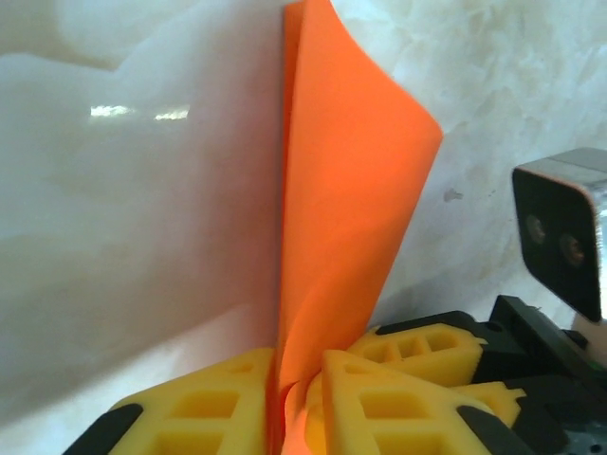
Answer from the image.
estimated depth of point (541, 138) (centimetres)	19.9
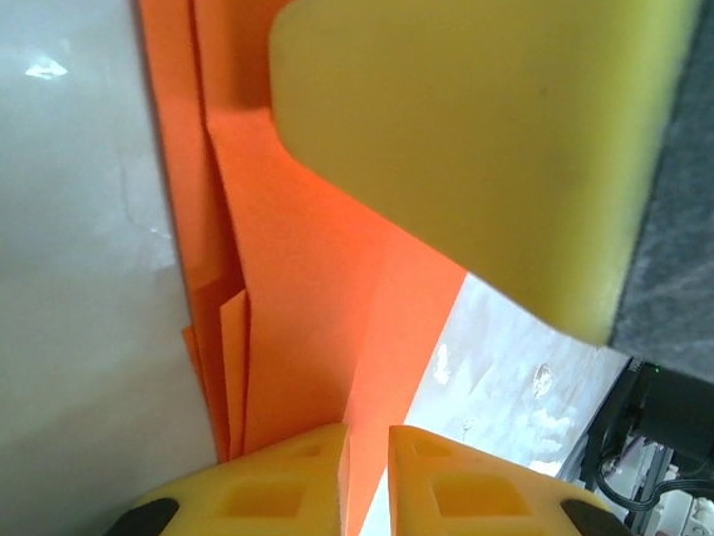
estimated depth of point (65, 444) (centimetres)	5.6
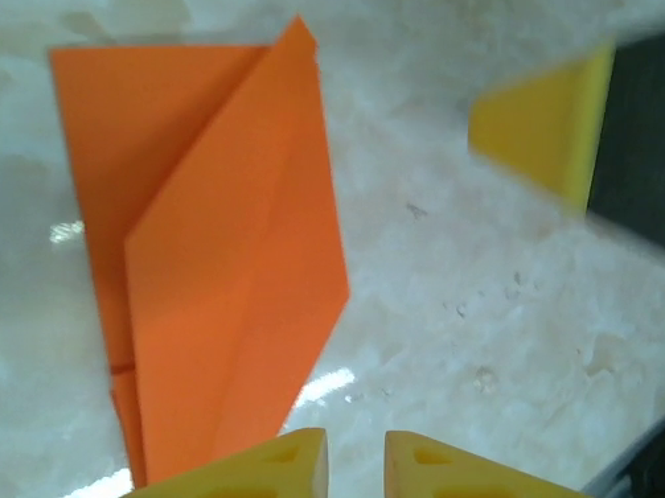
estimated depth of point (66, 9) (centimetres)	15.9
